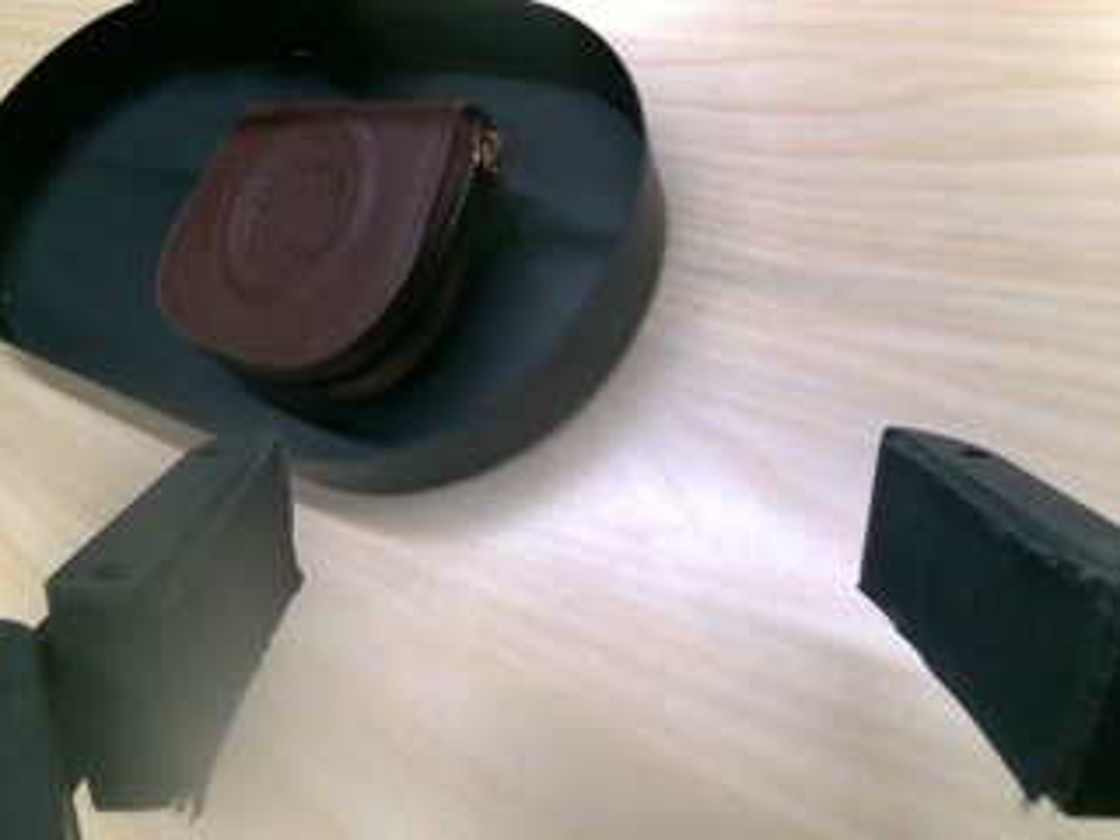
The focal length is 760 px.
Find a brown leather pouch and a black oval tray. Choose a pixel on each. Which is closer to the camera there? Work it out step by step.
Brown leather pouch: at (344, 208), depth ≈ 20.7 cm
Black oval tray: at (96, 145), depth ≈ 33.4 cm
Depths: 20.7 < 33.4
Closer to the camera: brown leather pouch
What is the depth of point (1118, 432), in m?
0.154
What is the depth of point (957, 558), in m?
0.082
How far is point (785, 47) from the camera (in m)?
0.221
